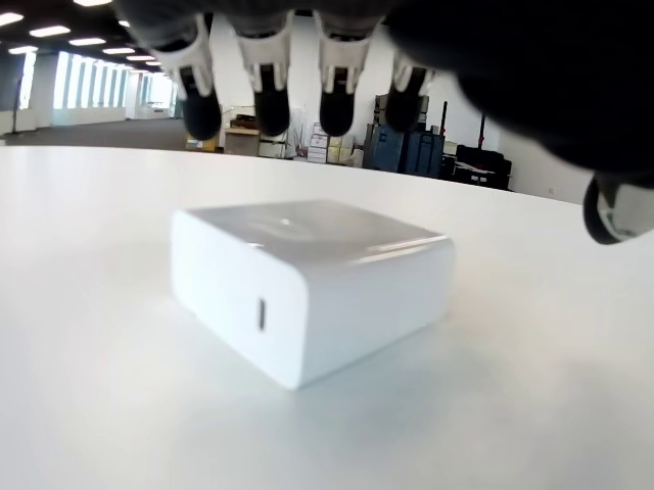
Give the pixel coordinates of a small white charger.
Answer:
(307,285)

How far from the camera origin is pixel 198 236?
10.6 cm
